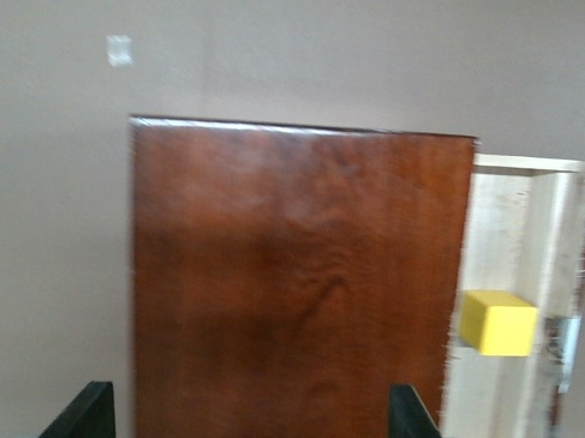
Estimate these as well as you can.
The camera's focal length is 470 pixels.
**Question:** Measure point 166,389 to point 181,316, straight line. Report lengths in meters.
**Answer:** 0.062 meters

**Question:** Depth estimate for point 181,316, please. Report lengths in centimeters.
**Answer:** 35.0 centimeters

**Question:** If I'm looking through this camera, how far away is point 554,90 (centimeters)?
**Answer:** 57.3 centimeters

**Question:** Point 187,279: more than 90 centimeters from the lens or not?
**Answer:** No

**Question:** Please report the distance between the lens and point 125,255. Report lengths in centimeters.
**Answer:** 54.3 centimeters

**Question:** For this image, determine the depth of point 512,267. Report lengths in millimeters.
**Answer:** 474 millimeters

